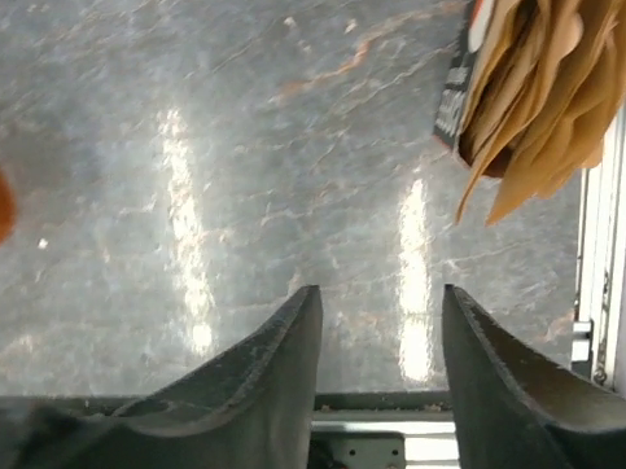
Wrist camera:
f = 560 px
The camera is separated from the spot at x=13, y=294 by 53.9cm.
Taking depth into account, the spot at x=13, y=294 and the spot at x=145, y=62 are 24.5cm apart.
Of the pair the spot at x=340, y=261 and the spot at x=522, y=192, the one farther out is the spot at x=340, y=261.
